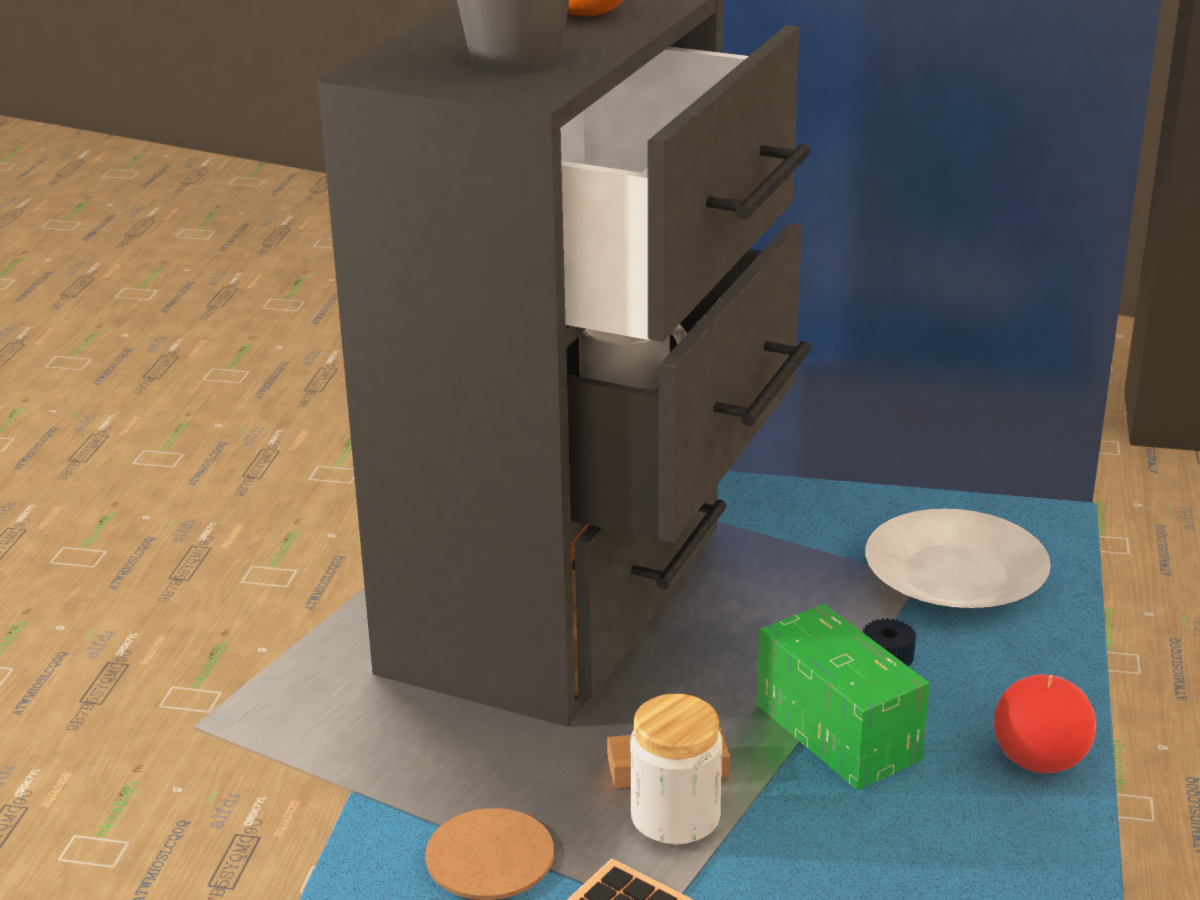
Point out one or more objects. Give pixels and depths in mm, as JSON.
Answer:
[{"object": "jar", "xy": [676, 769], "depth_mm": 1295}, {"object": "box", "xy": [842, 695], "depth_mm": 1366}]

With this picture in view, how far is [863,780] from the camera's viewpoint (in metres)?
1.383

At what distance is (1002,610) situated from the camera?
159.4cm

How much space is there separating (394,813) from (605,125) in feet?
1.908

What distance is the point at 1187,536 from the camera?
11.331ft

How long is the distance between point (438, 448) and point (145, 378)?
9.329 feet

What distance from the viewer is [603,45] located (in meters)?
1.338

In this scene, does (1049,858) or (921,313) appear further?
(921,313)

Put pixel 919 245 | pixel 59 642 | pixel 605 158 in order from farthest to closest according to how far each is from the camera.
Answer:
pixel 59 642 > pixel 919 245 > pixel 605 158

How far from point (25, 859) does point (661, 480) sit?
5.751ft

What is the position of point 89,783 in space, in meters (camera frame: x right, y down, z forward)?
(-0.795, 0.520, 2.876)

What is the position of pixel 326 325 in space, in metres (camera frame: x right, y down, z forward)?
(-0.637, -0.290, 4.301)

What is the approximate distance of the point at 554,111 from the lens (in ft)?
3.980

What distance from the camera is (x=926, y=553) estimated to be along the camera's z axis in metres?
1.662

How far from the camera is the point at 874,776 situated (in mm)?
1389

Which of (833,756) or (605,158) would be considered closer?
(833,756)

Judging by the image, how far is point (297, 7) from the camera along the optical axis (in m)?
4.946

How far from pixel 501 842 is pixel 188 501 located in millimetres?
2403
